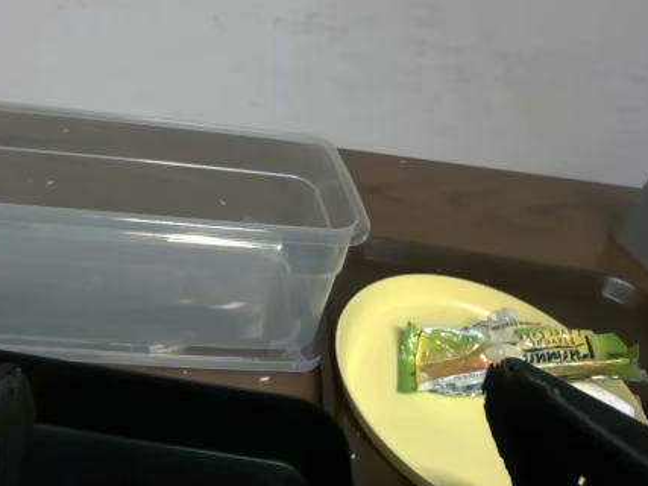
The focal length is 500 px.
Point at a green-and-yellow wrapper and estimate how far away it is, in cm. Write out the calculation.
Position in the image: (445, 359)
Endpoints: (398, 359), (621, 341)
Size in the image = √((621 - 398)² + (359 - 341)²) = 224 px
True size ≈ 13.4 cm
Depth = focal length × true size / size in the image = 500 × 13.4 / 224 = 29.9 cm
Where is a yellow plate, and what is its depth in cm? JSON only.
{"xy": [425, 427], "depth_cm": 28.0}
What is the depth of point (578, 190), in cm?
61.9
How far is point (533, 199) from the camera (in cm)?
57.6
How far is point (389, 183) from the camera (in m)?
0.554
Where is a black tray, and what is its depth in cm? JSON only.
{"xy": [135, 427], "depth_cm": 25.0}
